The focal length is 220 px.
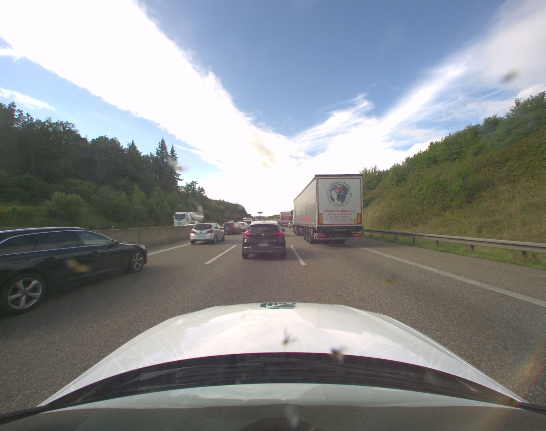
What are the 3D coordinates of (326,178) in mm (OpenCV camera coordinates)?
(2896, -1944, 11821)

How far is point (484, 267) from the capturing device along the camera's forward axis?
666cm

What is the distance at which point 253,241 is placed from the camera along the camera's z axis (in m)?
8.58

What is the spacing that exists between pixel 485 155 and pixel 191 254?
32.0 meters

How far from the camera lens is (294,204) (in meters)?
24.5

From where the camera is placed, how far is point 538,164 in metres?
15.2

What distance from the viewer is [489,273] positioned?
5939 millimetres

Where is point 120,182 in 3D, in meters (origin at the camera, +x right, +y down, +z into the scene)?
(-50.90, -10.84, 73.55)

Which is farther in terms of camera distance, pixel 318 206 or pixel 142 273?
pixel 318 206

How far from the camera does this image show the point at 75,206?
33133 millimetres

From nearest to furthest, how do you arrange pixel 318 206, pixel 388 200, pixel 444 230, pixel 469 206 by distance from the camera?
pixel 318 206, pixel 444 230, pixel 469 206, pixel 388 200

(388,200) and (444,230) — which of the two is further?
(388,200)

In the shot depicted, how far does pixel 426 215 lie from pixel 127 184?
8252 cm

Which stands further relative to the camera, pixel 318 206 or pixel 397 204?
pixel 397 204

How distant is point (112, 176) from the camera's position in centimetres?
8059

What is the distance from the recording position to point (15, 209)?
2722cm

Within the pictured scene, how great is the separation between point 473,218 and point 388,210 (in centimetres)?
1018

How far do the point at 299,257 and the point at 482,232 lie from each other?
11.9 meters

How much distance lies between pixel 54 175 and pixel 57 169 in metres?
2.08

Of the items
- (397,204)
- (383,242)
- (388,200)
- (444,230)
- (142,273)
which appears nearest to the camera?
(142,273)

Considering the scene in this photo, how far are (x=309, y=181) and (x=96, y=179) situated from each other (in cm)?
8236

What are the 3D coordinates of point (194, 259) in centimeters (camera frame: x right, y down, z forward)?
(-318, 178, 885)

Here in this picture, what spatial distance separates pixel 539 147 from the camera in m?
16.8
